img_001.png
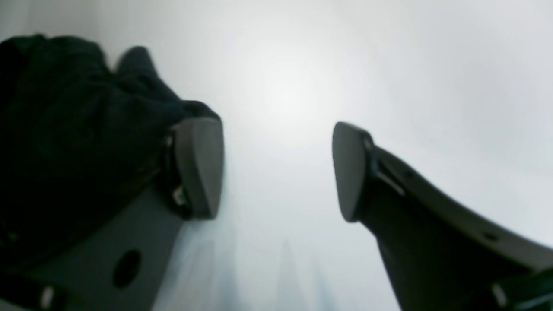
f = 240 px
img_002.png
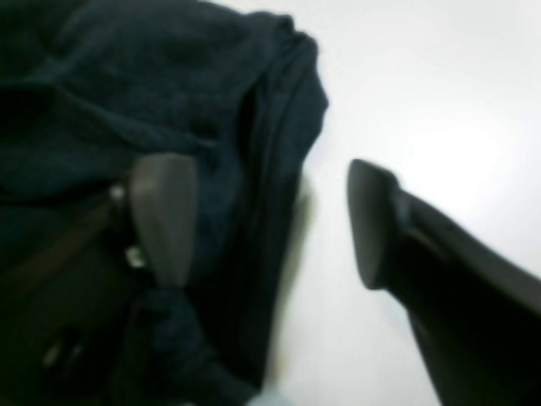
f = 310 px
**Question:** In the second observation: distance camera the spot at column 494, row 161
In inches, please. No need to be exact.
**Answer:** 5

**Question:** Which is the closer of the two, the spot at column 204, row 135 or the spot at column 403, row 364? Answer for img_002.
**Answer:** spot at column 204, row 135

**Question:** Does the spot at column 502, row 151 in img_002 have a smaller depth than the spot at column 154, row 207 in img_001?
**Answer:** No.

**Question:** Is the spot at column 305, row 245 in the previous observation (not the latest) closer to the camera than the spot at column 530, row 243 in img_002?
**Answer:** No.

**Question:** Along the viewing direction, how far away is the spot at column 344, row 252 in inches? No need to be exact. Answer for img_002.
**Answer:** 5

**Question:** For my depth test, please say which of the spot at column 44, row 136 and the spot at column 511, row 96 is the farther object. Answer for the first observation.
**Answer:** spot at column 511, row 96

